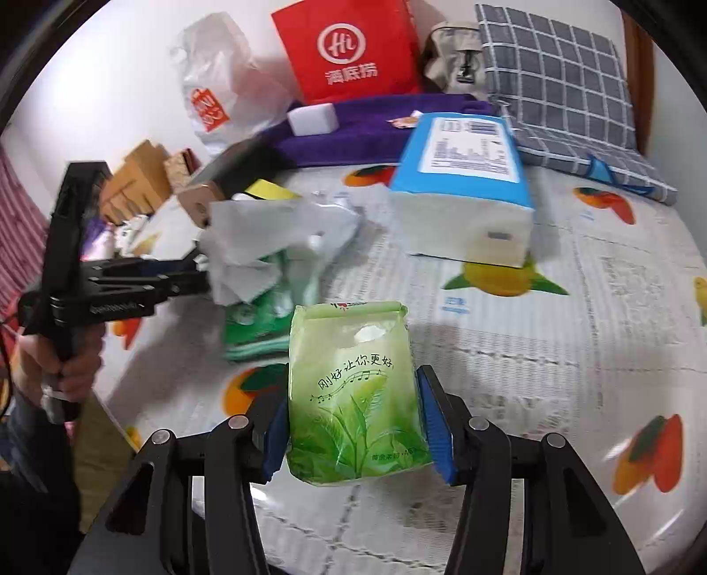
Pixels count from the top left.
Prompt: Tell me the distance from the viewpoint to the spot at pixel <169, 133>. (Unit: meters) Number only.
Response: 0.66

Prompt: What's the distance to the spot at pixel <483, 247> from the camera position in meters? Number only.
Response: 0.16

Prompt: Compute the norm of the vector from the spot at pixel <487, 157> to the spot at pixel <408, 488>. (Unit: meters) Number only.
Response: 0.21

